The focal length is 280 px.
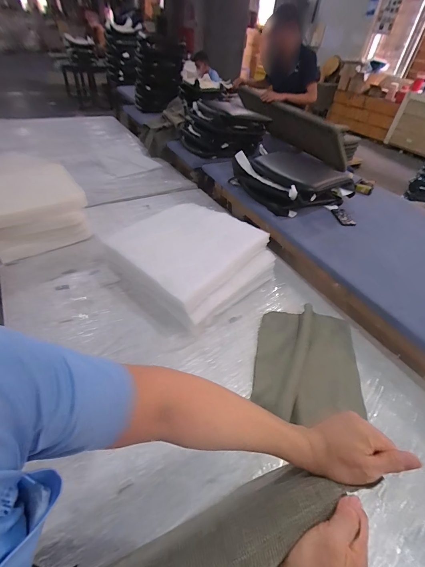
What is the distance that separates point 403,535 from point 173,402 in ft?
2.297

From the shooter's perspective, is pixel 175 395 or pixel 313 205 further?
pixel 313 205

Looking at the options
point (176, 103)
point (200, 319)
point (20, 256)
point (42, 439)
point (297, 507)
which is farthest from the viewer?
point (176, 103)

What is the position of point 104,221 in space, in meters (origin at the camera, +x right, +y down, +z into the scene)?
(-0.594, -0.341, 1.520)

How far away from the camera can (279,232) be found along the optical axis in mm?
1481

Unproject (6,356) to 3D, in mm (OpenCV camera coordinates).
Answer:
(-164, 58, 219)

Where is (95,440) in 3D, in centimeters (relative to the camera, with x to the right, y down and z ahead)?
(-12.2, 16.3, 28.6)

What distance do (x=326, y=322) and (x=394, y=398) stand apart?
0.321 m

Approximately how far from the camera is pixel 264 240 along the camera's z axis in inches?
48.22

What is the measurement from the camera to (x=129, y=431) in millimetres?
339

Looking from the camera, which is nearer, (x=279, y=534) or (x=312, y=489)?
(x=279, y=534)

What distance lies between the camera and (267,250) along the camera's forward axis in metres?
1.243

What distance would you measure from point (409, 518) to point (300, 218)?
3.899 ft

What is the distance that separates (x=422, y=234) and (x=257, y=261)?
0.963m

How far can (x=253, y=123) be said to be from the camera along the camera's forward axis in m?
1.839

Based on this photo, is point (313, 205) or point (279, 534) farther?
point (313, 205)

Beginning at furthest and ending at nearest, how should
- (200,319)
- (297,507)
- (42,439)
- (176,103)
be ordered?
1. (176,103)
2. (200,319)
3. (297,507)
4. (42,439)

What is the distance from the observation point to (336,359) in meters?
0.964

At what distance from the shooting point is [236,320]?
1.072m

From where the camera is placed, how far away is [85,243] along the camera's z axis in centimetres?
127.1

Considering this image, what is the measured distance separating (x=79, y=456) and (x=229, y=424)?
56.1 cm

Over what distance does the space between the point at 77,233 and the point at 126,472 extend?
0.981 meters

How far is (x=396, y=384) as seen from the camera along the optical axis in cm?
94.4
